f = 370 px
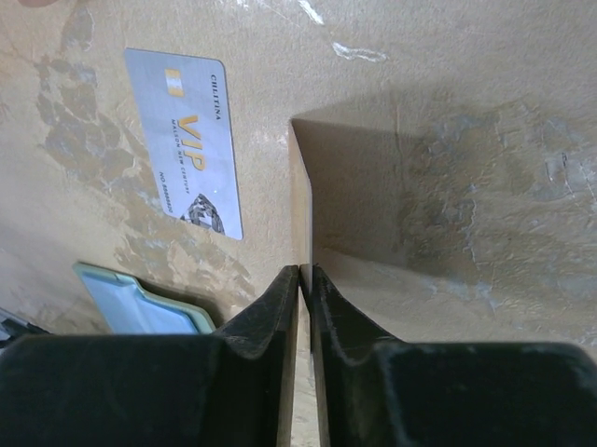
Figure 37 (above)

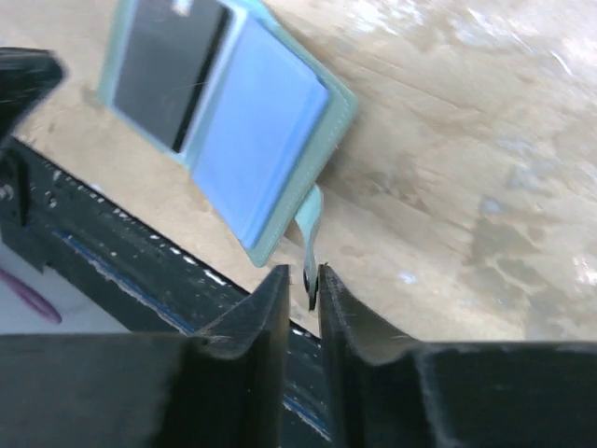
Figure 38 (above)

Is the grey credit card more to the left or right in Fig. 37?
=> Left
